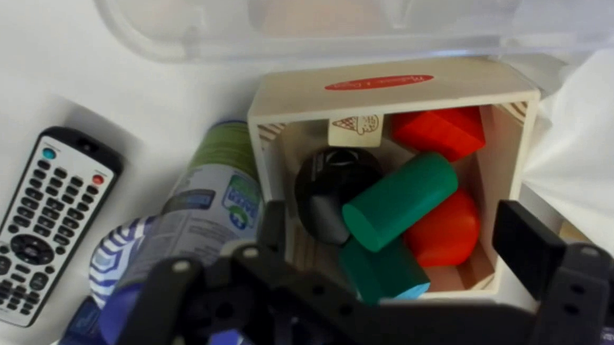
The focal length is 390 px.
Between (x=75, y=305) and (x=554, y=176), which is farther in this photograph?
(x=75, y=305)

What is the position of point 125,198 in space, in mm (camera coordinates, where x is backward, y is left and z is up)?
(-276, 128, -18)

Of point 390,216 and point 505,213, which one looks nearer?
point 505,213

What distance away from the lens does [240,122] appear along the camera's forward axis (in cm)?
23.4

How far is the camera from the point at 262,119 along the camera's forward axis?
17.4cm

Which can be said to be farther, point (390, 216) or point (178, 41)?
point (178, 41)

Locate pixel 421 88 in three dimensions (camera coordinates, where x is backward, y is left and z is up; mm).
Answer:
(-180, -54, 40)

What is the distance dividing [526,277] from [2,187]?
0.326 m

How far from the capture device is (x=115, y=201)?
0.278 meters

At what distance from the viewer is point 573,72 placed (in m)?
0.182

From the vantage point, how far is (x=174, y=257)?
0.358ft

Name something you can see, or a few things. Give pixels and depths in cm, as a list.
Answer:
- wooden bin (392, 96): 17.7 cm
- adjacent spray bottle (207, 191): 17.0 cm
- green block (400, 201): 19.6 cm
- open lunchbox (313, 48): 21.6 cm

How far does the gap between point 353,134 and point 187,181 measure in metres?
0.088

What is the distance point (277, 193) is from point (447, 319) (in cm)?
12.4

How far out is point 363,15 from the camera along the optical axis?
205 mm

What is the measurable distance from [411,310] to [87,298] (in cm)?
32.4

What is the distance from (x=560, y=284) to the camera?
92mm

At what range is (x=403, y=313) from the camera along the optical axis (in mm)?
90
